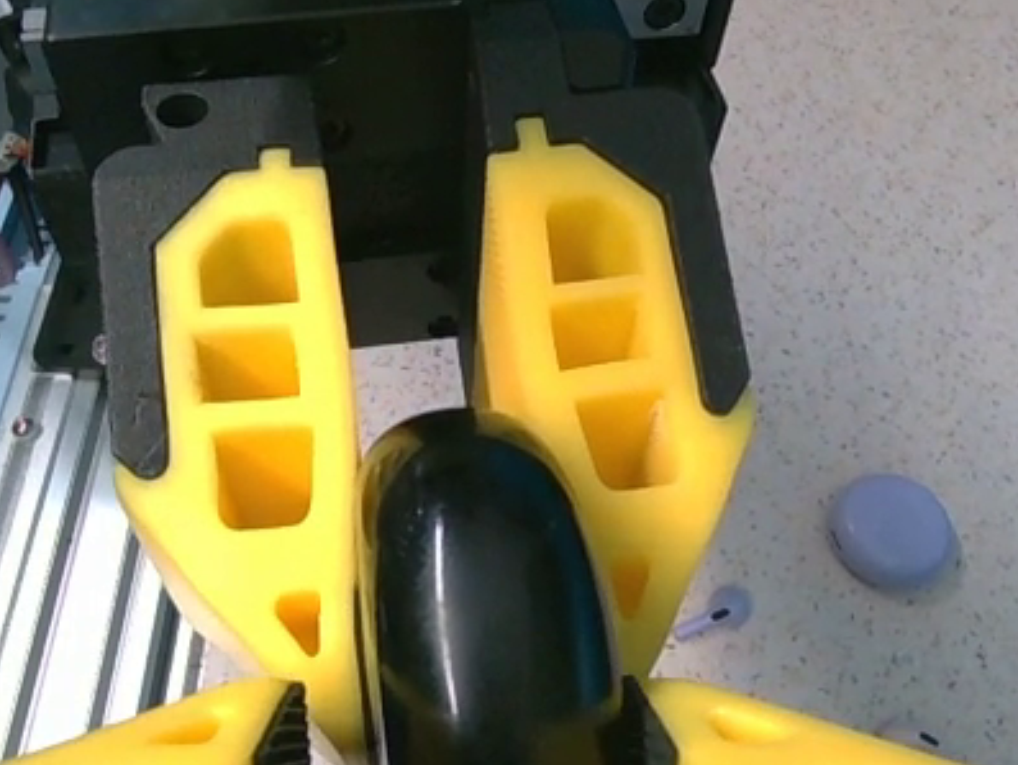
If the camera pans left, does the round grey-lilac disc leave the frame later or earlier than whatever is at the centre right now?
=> earlier
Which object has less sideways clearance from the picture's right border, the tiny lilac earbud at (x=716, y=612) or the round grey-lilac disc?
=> the round grey-lilac disc
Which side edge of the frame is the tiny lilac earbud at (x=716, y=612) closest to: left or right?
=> right
